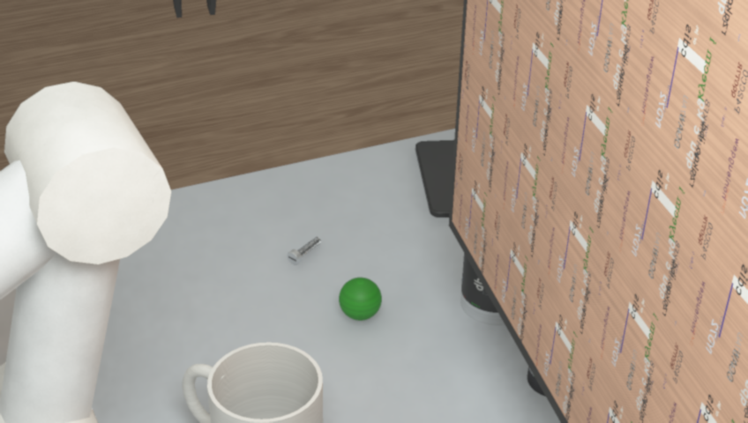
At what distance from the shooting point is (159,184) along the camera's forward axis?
2.055ft

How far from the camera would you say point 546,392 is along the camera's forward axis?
804mm

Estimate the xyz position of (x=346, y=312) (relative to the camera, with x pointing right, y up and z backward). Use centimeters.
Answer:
(-2.5, -9.2, -103.6)

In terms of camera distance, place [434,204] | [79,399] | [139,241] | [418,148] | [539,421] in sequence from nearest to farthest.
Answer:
[139,241] < [79,399] < [539,421] < [434,204] < [418,148]

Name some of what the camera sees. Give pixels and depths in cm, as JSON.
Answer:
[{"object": "ball", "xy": [360, 299], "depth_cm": 102.6}, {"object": "mug", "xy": [258, 386], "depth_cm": 90.2}]

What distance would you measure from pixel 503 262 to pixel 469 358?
0.607ft

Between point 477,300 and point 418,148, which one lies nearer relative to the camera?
point 477,300

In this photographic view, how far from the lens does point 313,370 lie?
86.5cm

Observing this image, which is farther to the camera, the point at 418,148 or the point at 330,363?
the point at 418,148

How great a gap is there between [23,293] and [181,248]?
0.47 m

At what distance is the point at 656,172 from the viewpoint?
0.60m

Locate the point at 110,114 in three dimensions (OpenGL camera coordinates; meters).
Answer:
(-0.148, 0.055, -0.639)

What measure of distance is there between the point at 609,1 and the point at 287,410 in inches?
17.68

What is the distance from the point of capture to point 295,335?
103.3 centimetres

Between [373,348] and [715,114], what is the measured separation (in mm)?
539

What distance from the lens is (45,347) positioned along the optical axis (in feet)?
2.20

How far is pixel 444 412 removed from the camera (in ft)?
3.13

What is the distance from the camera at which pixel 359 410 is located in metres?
0.96
